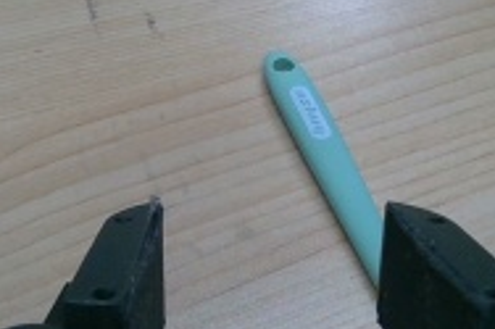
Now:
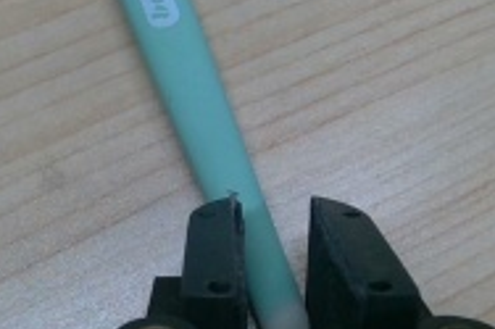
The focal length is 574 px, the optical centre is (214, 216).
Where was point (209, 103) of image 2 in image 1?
[356, 188]
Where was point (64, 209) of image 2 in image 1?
[254, 252]
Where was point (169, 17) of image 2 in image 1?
[325, 133]
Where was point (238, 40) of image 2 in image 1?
[366, 152]
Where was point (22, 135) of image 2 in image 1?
[221, 203]
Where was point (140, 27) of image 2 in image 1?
[305, 138]
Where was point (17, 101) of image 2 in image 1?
[215, 180]
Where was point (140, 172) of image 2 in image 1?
[306, 231]
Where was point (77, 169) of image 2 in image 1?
[261, 227]
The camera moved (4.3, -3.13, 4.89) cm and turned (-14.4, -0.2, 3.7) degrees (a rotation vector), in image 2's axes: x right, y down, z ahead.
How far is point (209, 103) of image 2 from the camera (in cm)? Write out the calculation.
In image 1: (356, 188)
Lens distortion: small
With the camera's turn undone = (356, 188) rotated by (14.4, 0.2, -3.7) degrees = (358, 29)
Disparity in x = 358 - 209 = 149 px
Pixels from centre = 358 - 214 = 144 px
Depth = (focal length × move right - pixels from centre × move ahead) / disparity = (574 × 4.3 - 144 × 4.89) / 149 = (2468.2 - 704.16) / 149 = 1764.04 / 149 = 11.8 cm
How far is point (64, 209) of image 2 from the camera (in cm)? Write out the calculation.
In image 1: (254, 252)
Lens distortion: small
With the camera's turn undone = (254, 252) rotated by (14.4, 0.2, -3.7) degrees = (254, 104)
Disparity in x = 254 - 64 = 190 px
Pixels from centre = 254 - 214 = 40 px
Depth = (focal length × move right - pixels from centre × move ahead) / disparity = (574 × 4.3 - 40 × 4.89) / 190 = (2468.2 - 195.6) / 190 = 2272.6 / 190 = 12.0 cm
